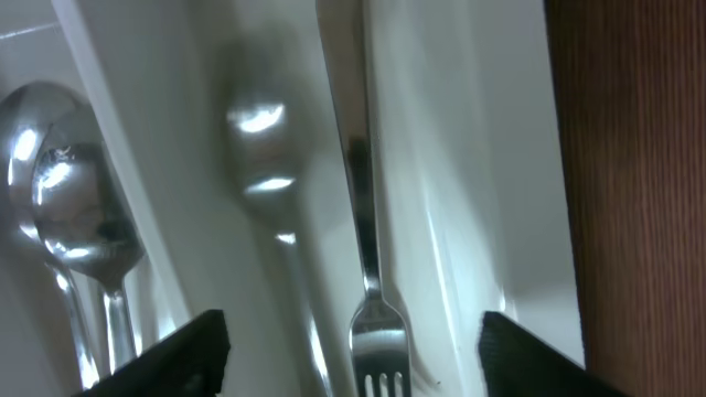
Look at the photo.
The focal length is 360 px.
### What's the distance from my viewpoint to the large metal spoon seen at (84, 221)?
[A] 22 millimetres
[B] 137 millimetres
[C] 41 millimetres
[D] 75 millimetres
B

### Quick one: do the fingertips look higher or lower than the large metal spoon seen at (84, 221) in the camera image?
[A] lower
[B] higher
A

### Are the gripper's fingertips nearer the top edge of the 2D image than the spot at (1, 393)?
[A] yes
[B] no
A

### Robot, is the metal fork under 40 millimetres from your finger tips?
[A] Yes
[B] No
B

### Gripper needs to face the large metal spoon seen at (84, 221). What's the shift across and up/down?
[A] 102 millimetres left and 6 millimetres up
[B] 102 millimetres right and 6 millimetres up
A

